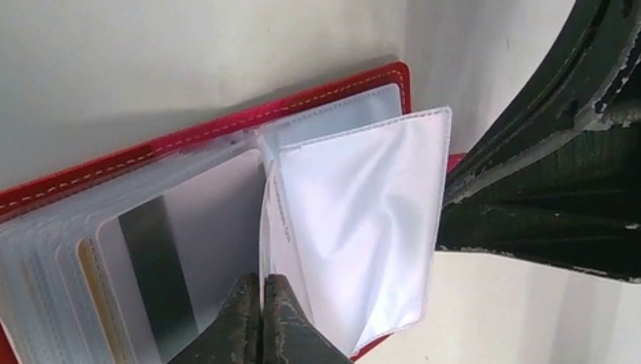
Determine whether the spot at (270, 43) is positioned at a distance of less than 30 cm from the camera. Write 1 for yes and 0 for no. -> 1
